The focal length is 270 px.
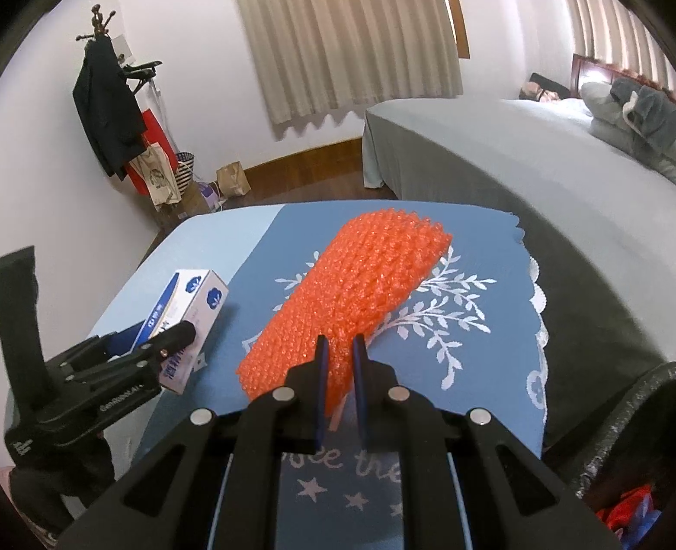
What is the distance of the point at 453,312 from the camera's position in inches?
7.96

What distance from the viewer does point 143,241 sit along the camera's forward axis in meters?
1.28

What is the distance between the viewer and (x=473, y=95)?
5.566 ft

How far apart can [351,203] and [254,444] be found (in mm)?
337

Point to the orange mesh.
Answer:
(351, 290)

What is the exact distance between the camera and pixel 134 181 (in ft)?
3.22

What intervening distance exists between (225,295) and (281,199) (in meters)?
1.68

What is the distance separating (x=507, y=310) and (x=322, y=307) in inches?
6.28

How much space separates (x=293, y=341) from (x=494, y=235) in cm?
24.7

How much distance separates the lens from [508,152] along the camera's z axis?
53.6 centimetres

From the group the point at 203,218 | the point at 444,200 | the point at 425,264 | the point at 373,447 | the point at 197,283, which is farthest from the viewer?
the point at 444,200

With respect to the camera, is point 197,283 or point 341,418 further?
point 197,283

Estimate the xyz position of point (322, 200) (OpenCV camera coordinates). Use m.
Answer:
(-0.098, -0.467, 1.617)

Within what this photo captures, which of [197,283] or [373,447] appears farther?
[197,283]

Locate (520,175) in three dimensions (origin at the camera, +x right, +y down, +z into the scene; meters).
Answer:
(0.405, -0.225, 0.459)

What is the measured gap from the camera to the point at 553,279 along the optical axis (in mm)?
372

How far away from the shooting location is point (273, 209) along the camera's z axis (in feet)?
1.31

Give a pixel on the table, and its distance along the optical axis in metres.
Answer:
(490, 229), 0.266 metres

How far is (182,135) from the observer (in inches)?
62.48
